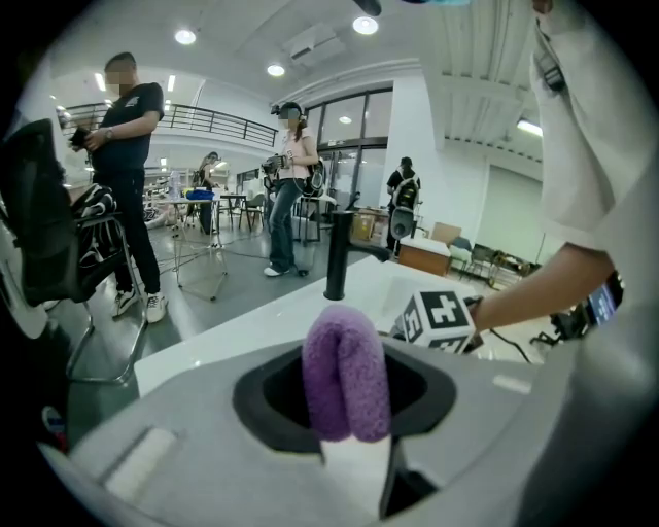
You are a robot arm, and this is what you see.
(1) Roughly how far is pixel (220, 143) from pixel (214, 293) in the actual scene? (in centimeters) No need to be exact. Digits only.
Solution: 547
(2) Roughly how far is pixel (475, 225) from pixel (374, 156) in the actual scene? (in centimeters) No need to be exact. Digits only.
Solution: 314
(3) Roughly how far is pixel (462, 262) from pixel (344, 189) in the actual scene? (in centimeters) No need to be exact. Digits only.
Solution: 380
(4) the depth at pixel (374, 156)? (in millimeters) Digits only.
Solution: 3811
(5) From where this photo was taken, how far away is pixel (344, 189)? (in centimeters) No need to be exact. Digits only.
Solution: 454
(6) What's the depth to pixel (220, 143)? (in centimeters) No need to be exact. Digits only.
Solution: 353
